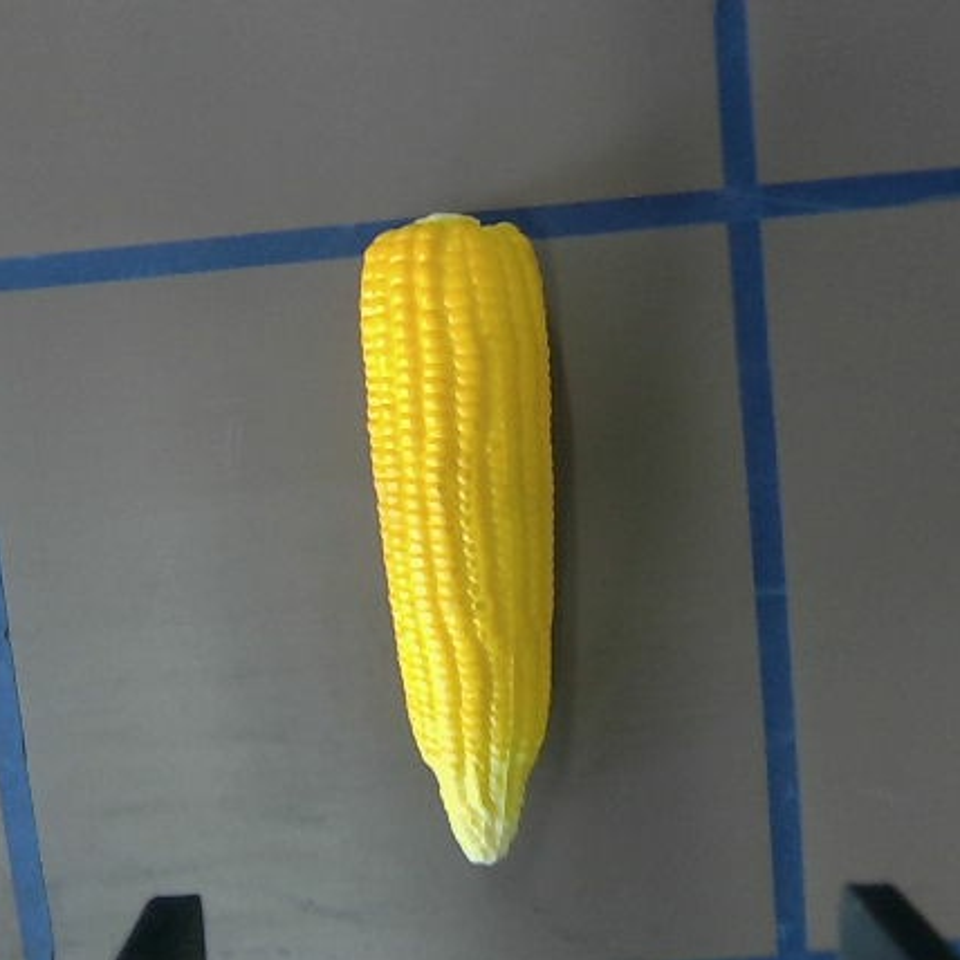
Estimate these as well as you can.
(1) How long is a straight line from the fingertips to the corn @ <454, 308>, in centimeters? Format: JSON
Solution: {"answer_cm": 15.7}
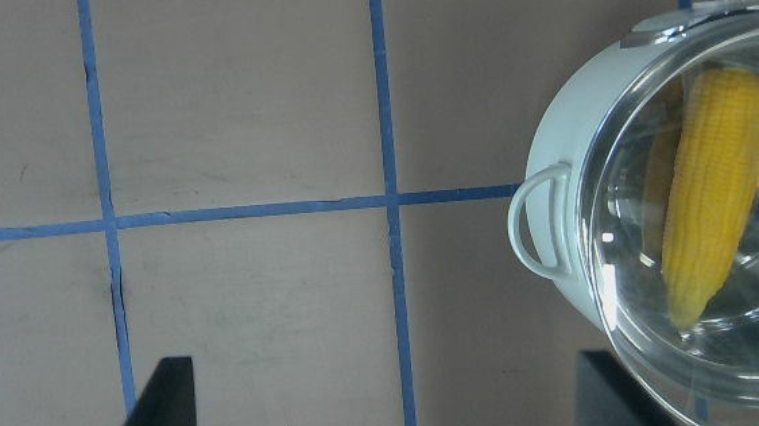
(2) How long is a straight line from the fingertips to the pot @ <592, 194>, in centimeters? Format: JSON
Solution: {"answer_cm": 25.6}
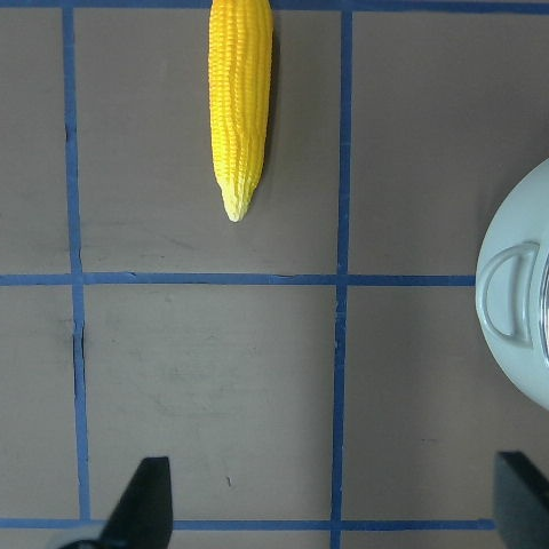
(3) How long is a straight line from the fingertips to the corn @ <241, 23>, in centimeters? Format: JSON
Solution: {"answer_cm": 35.9}
